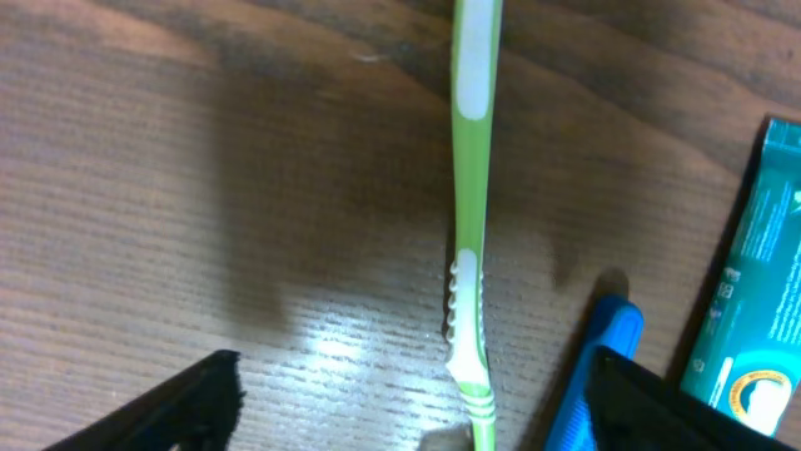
> In the camera's view, should the gripper head left or right to get from the toothbrush near (477, 23) to the blue razor near (616, 321)?
right
> If a card slides sideways across the lens and the toothbrush near (477, 23) is still visible after the blue razor near (616, 321) is hidden, which side did the card come from, right or left?
right
